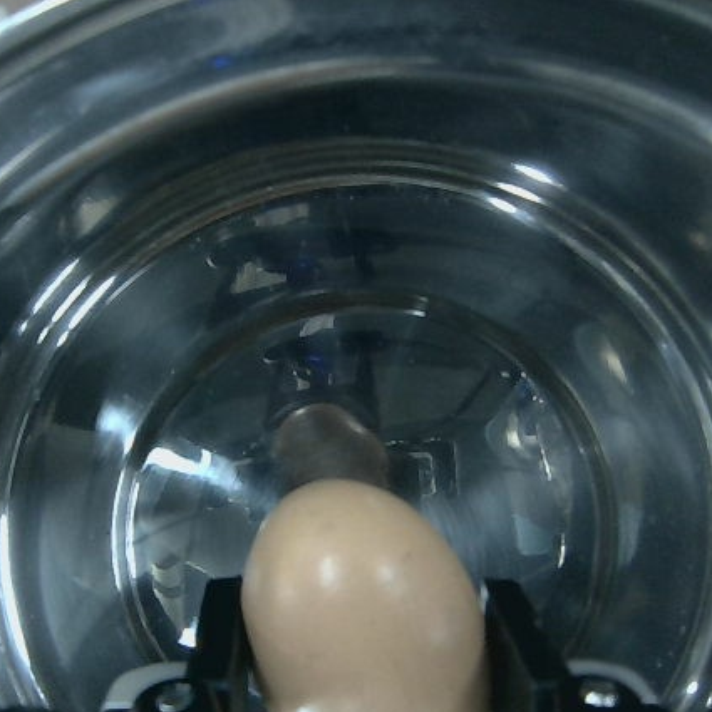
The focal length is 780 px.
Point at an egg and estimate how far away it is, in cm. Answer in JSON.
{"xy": [361, 607], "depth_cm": 12.4}
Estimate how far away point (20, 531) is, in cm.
18.5
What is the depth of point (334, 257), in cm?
19.6
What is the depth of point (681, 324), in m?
0.173
